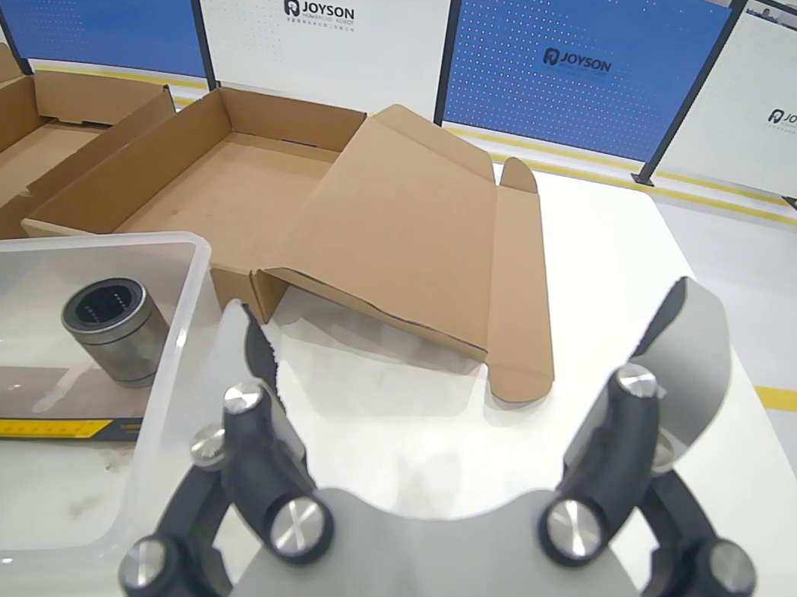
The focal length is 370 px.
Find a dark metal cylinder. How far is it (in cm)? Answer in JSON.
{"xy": [114, 319], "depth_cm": 22.4}
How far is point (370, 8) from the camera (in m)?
1.911
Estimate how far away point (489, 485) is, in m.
0.259
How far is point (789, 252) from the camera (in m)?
2.016
